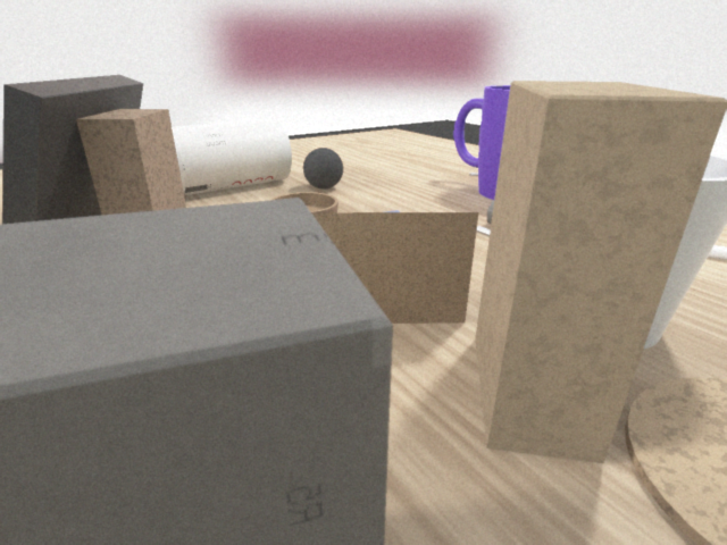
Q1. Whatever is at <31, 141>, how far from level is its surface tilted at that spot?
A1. About 90°.

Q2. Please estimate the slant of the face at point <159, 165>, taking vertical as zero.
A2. About 0°.

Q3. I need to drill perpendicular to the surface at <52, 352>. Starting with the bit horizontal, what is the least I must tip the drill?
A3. About 90°.

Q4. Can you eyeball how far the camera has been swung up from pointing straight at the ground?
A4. About 64°.

